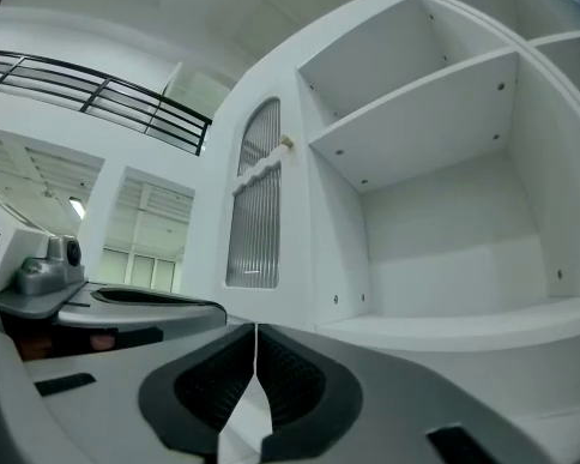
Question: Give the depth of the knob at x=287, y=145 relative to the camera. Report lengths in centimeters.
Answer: Around 33 centimeters.

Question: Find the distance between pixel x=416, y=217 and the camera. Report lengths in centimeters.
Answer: Around 38 centimeters.

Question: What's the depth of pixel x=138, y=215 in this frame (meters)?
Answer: Around 2.42 meters.

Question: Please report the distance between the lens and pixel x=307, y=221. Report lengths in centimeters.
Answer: Around 27 centimeters.

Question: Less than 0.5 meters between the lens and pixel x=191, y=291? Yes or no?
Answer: No.

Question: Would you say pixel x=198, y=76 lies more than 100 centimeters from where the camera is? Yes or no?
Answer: Yes.

